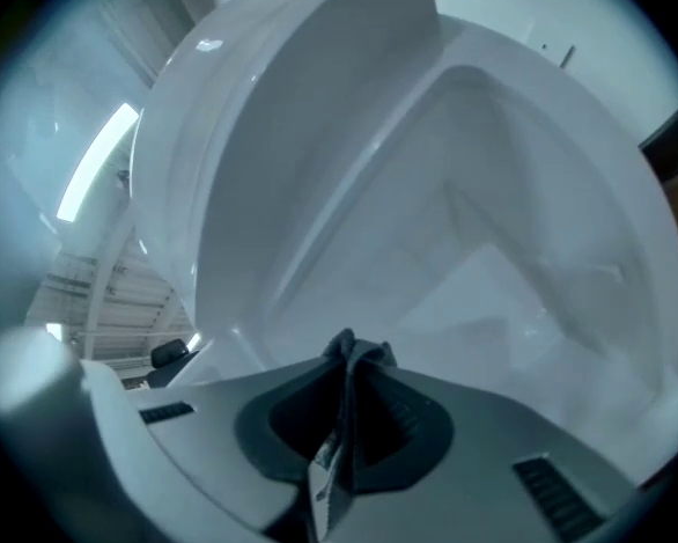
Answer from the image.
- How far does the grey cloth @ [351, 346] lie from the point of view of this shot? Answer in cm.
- 10.6 centimeters
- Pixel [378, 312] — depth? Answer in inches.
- 10.2 inches
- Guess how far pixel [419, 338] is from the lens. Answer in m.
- 0.234 meters
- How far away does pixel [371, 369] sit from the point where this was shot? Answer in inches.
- 3.2 inches
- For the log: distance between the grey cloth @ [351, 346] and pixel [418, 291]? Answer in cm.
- 16.1 centimeters
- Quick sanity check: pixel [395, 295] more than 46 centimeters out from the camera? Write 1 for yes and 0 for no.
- 0
